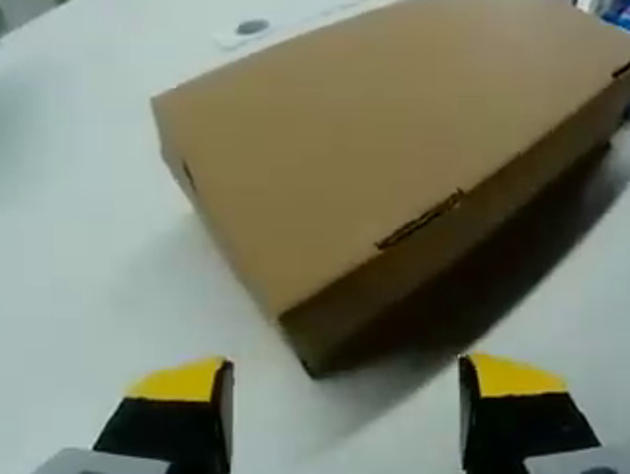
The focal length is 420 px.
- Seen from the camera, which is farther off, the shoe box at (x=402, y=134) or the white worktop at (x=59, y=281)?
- the white worktop
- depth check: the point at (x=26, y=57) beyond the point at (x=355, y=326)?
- yep
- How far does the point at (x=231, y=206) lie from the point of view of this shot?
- 15.7 centimeters
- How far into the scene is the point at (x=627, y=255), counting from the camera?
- 21.1 centimeters
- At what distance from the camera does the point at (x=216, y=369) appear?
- 10.6 centimeters
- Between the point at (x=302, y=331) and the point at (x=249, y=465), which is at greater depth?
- the point at (x=249, y=465)
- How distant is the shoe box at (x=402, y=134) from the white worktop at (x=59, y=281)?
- 25.3 centimeters
